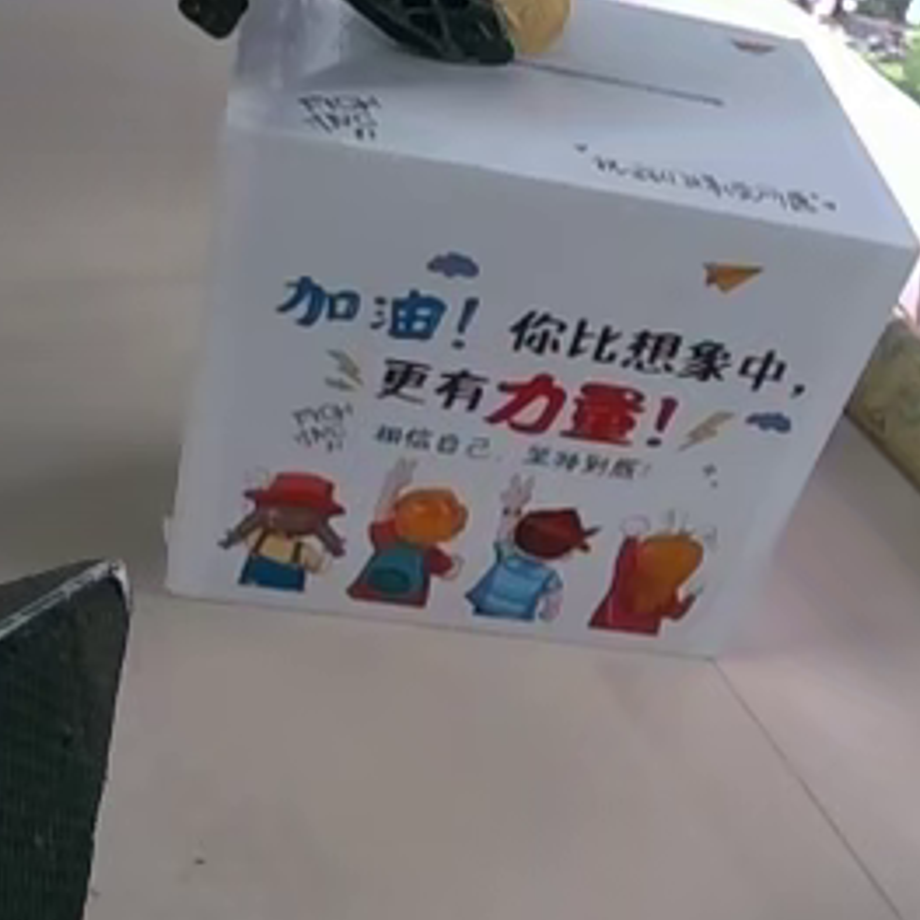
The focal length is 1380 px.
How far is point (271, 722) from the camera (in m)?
0.363
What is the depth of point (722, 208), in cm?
32.9
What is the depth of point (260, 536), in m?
0.379
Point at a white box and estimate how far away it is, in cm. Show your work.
Location: (547, 316)
Opposite edges: (211, 271), (862, 360)
Size in pixels = √((862 − 211)² + (360 − 271)²) = 657 px
Physical size ≈ 16.8 cm
Depth = focal length × physical size / size in pixels = 1380 × 16.8 / 657 = 35.3 cm
